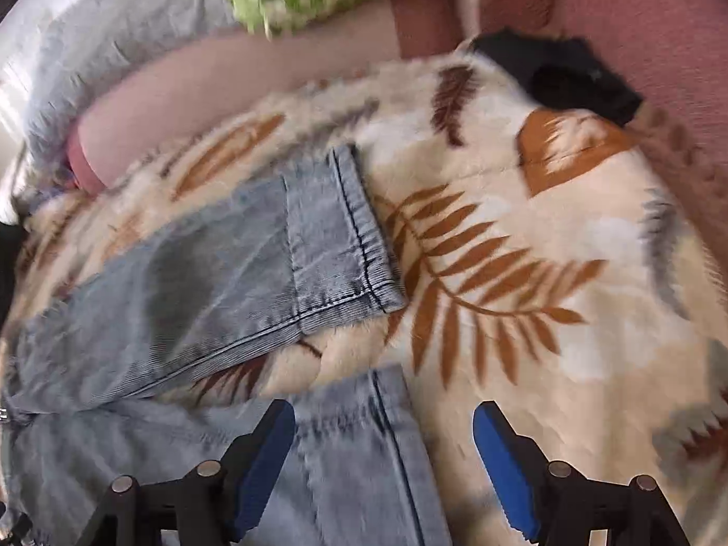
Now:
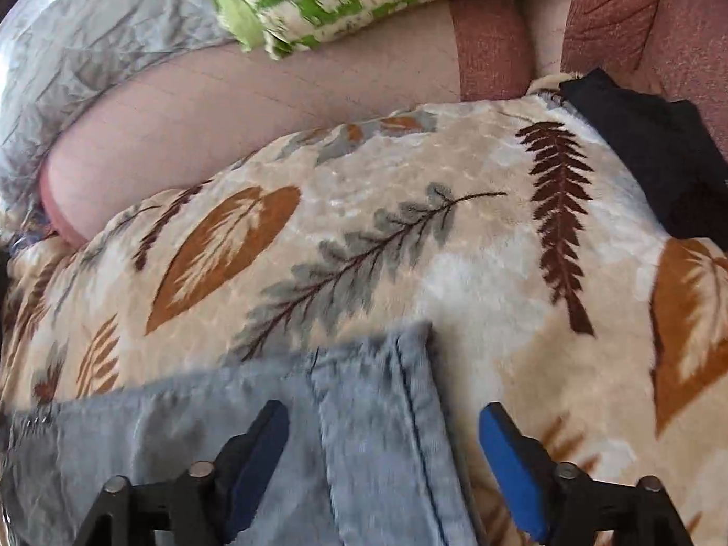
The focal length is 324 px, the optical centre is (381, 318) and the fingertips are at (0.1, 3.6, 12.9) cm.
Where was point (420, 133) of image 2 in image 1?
[367, 79]
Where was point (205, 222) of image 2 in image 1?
[218, 142]
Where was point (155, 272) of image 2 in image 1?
[178, 174]
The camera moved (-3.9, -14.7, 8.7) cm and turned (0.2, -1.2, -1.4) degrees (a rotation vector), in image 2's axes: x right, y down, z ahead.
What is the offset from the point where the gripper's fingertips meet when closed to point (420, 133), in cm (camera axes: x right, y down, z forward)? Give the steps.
In image 1: (367, 79)
Lens distortion: too large to triangulate
Depth: about 25.3 cm
Right of the camera: about 3.5 cm
Down from the camera: about -16.4 cm
From the fingertips = (right, down, depth) - fingertips = (3.5, -16.4, 25.3) - (0.1, 3.6, 12.9) = (3.4, -20.0, 12.4) cm
Between the fingers? no
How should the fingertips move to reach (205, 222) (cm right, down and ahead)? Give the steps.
In image 1: (218, 142)
Lens distortion: too large to triangulate
Depth: about 25.9 cm
Right of the camera: about -16.3 cm
Down from the camera: about -8.8 cm
From the fingertips = (right, down, depth) - fingertips = (-16.3, -8.8, 25.9) - (0.1, 3.6, 12.9) = (-16.4, -12.4, 13.0) cm
Between the fingers? no
